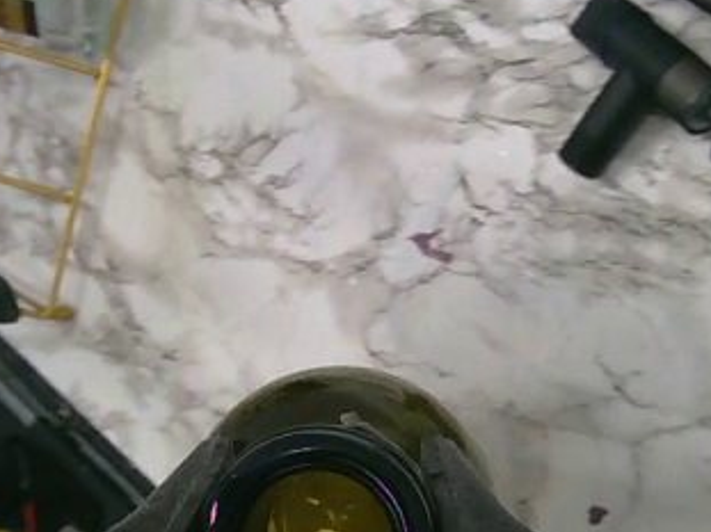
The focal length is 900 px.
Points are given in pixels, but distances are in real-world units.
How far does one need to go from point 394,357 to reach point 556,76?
15.1 cm

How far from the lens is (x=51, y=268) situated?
655 mm

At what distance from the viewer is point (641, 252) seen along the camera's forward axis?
362 millimetres

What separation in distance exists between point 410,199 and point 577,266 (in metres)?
0.098

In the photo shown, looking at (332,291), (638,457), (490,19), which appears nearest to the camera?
(638,457)

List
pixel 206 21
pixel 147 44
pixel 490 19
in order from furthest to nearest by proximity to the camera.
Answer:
pixel 147 44, pixel 206 21, pixel 490 19

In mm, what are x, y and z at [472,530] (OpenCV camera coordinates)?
(13, 30, 99)

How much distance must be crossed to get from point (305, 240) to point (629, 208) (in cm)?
18.4

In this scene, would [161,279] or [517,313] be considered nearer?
[517,313]

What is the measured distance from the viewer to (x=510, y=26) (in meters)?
0.418

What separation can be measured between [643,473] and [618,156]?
0.130m

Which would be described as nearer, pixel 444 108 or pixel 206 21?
pixel 444 108

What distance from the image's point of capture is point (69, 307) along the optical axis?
0.631 meters

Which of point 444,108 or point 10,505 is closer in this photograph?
point 444,108

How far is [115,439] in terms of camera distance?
579mm

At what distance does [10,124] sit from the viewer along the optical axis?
2.346 feet

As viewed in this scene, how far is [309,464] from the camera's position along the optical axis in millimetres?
125

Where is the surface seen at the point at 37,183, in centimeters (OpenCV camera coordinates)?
(-23.0, -5.9, 66.0)

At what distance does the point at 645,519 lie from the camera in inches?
13.60

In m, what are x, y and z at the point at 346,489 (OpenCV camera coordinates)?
(-0.001, 0.032, 0.126)

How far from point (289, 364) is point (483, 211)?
0.463ft

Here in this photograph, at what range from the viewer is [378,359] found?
443mm

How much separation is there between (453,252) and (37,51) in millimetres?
340
